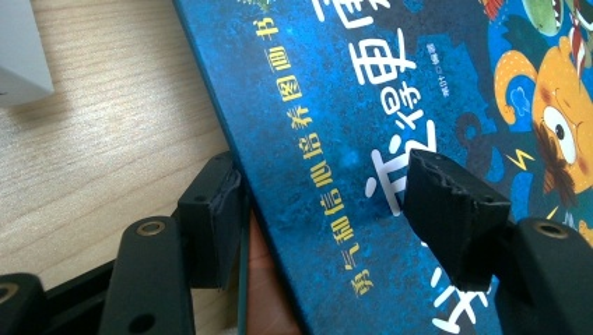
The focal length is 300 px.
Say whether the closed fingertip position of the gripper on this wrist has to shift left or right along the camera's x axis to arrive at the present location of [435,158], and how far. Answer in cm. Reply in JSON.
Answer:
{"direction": "right", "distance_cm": 3.2}

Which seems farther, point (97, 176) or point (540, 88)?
point (540, 88)

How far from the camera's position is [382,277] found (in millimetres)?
97

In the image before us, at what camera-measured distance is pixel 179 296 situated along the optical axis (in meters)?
0.05

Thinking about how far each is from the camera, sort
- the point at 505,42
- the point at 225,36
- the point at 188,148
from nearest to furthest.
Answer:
1. the point at 225,36
2. the point at 188,148
3. the point at 505,42

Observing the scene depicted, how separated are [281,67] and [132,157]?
0.06m

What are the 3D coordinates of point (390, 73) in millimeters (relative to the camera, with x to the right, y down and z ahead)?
(35, -35, 111)

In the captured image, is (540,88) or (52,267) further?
(540,88)

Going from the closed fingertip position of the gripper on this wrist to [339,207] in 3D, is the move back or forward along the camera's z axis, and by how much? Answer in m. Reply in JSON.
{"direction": "back", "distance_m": 0.019}

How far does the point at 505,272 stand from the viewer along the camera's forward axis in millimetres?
66

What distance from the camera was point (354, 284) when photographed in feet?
0.30

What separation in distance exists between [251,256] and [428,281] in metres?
0.06

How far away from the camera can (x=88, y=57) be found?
9.5cm

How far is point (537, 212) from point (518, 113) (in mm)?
54

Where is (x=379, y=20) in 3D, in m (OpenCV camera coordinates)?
(0.032, -0.055, 0.112)

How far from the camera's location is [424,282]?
0.340 ft

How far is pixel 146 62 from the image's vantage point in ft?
0.34

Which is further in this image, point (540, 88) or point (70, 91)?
point (540, 88)

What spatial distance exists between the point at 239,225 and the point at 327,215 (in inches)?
1.04

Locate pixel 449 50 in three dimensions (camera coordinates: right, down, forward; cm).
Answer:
(7.0, -5.3, 13.6)

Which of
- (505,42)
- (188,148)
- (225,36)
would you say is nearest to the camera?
(225,36)

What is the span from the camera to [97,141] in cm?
9.4

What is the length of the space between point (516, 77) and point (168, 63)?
7.02 inches

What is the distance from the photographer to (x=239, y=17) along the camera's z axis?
8.7 cm

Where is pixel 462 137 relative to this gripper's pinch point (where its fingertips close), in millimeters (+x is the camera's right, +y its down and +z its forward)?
(62, -20, 19)

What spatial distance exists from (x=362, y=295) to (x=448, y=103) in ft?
0.29

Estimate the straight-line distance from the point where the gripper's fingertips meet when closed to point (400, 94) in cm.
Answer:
4.5
